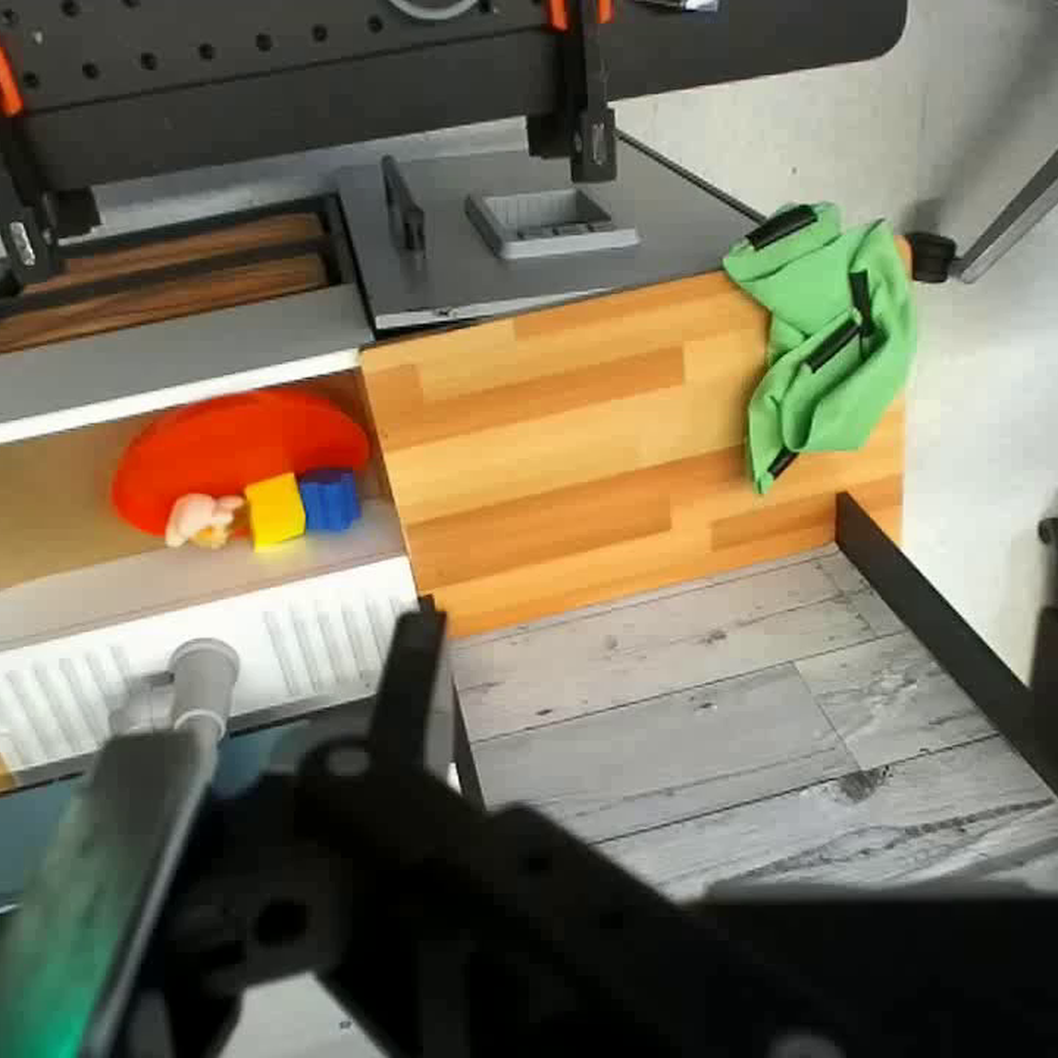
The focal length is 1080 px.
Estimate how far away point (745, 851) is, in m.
0.660
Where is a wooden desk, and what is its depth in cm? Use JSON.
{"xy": [550, 440], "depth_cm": 78.7}
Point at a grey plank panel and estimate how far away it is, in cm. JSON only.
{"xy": [654, 758], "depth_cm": 73.3}
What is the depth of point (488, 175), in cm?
112.8
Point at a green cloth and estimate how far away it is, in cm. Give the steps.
Pixel: (836, 393)
Opposite edges: (811, 203), (842, 451)
Span in pixels = sqrt((842 - 811)^2 + (451 - 203)^2) = 250 px
Physical span: about 17.8 cm
Depth = focal length * physical span / span in pixels = 1080 * 17.8 / 250 = 76.9 cm
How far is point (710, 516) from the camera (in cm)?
85.2
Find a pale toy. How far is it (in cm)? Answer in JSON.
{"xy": [200, 516], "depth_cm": 80.7}
